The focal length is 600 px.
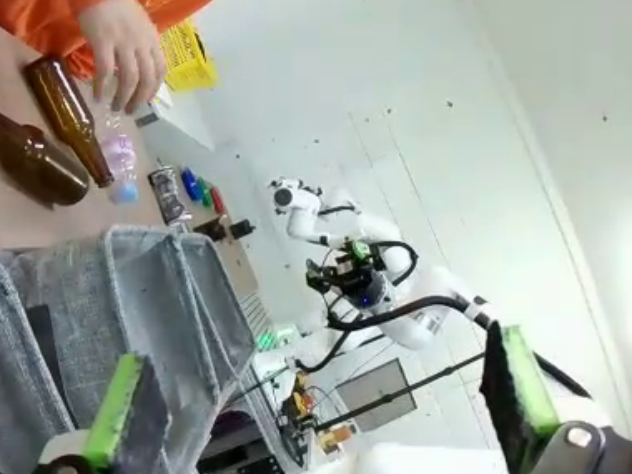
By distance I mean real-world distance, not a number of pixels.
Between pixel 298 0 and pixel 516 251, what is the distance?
80.12 inches

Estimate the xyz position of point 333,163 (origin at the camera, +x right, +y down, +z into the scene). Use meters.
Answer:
(0.107, -0.439, 3.606)

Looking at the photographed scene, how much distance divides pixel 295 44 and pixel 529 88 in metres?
1.453

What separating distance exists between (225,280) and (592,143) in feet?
8.022

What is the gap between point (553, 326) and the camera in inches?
141.03

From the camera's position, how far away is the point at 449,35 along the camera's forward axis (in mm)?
3587

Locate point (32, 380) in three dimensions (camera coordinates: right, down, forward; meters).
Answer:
(-0.177, 0.093, 0.344)

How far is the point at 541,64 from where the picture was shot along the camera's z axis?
3013mm

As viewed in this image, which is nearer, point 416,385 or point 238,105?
point 416,385

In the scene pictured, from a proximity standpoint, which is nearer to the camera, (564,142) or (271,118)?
(564,142)

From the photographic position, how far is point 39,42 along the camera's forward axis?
0.762 m

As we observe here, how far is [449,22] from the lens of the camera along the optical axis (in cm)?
358.6

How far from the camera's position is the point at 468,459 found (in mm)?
942

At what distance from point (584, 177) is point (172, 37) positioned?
7.438 feet

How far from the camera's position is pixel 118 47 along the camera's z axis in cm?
52.7

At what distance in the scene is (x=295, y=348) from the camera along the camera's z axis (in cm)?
254.7

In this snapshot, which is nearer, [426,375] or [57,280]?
[57,280]

